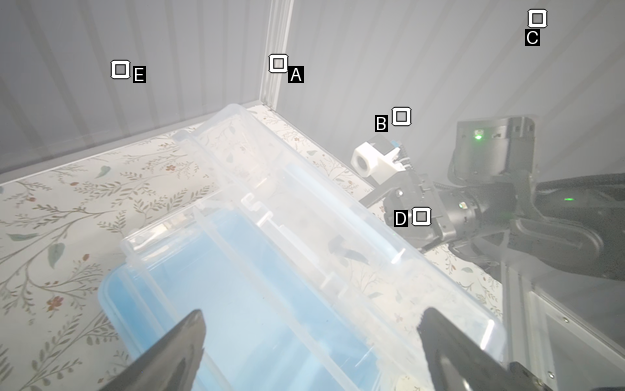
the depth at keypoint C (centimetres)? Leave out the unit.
32.0
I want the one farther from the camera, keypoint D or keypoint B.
keypoint B
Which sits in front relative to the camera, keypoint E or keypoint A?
keypoint E
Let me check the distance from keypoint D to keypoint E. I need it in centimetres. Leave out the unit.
49.7
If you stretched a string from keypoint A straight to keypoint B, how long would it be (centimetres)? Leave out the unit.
36.1
